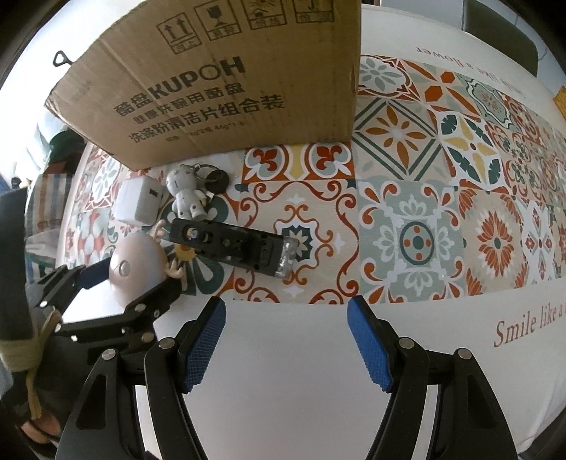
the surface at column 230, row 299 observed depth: 156 mm
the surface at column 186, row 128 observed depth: 139 mm
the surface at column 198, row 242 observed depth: 117 mm
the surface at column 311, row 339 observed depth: 141 mm
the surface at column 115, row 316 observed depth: 91 mm
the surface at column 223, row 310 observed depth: 114 mm
